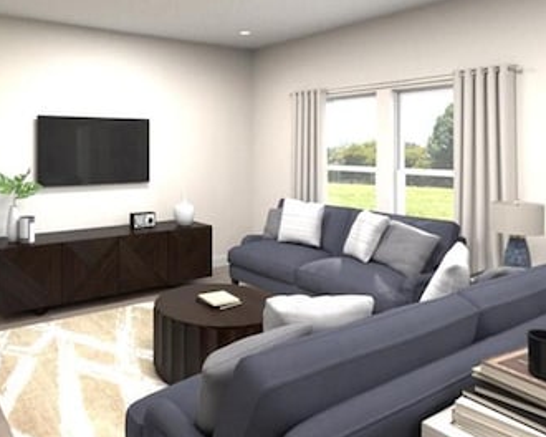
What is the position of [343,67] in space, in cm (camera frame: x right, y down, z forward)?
(68, -156, 483)

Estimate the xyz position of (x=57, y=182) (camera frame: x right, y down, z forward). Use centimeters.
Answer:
(-208, -34, 421)

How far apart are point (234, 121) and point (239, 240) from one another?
1.46 metres

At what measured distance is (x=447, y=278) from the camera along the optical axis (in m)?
2.76

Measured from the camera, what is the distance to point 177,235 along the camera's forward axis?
467 centimetres

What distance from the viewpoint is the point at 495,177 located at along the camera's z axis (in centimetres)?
390

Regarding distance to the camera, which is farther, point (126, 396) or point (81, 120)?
point (81, 120)

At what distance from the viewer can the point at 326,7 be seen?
400cm

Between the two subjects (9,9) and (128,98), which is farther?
(128,98)

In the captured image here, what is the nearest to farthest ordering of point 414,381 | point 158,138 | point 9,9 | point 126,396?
1. point 414,381
2. point 126,396
3. point 9,9
4. point 158,138

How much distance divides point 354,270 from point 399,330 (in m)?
2.20

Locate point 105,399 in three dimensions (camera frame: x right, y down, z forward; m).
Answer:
(-0.98, 1.02, 2.73)

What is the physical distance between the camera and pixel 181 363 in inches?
111

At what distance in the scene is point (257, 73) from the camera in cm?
572

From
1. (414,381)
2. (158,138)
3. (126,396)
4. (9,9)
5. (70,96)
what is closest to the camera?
(414,381)

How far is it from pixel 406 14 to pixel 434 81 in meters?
0.69

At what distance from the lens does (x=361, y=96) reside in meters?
4.91

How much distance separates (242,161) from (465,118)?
2635mm

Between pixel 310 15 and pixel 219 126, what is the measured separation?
178cm

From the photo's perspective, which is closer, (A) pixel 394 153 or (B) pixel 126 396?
(B) pixel 126 396

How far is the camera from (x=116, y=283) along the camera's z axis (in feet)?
14.0

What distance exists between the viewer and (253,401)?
1.37 meters

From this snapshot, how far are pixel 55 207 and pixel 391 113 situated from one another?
3.31 m
